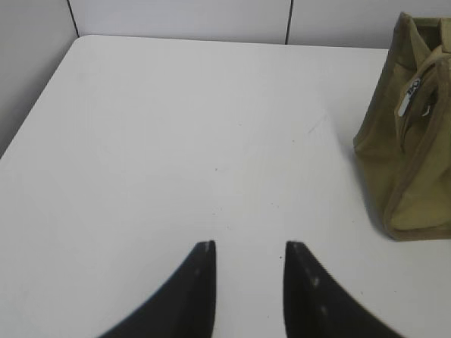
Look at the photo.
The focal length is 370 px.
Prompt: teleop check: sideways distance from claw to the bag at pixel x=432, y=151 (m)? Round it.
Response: 0.17 metres right

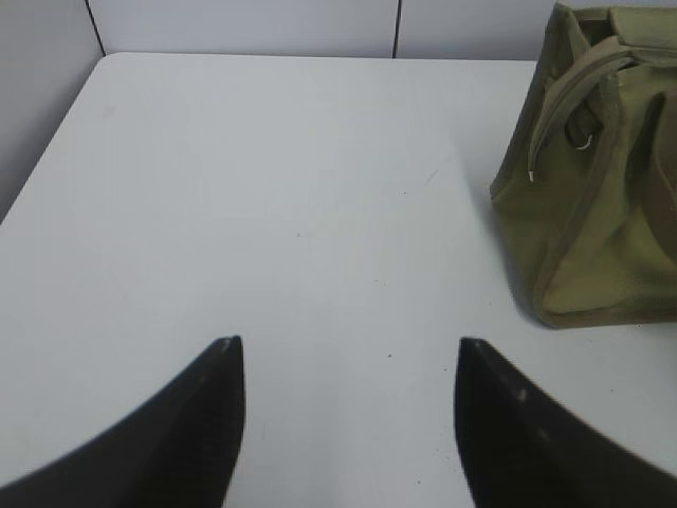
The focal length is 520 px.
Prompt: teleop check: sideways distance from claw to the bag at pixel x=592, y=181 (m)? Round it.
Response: 0.16 metres right

